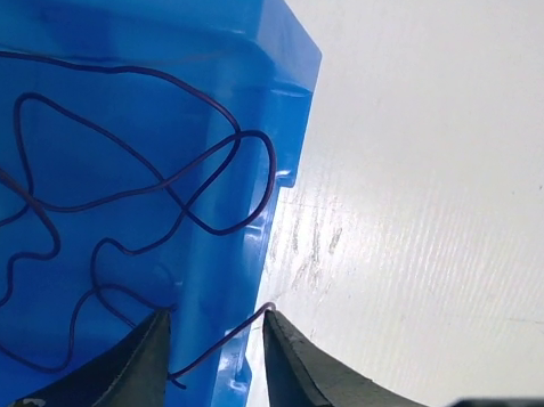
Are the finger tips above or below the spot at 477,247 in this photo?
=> Below
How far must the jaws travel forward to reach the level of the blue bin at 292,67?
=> Roughly 2.4 cm
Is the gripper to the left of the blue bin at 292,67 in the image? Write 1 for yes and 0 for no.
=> 1
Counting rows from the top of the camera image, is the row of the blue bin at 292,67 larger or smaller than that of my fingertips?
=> Smaller
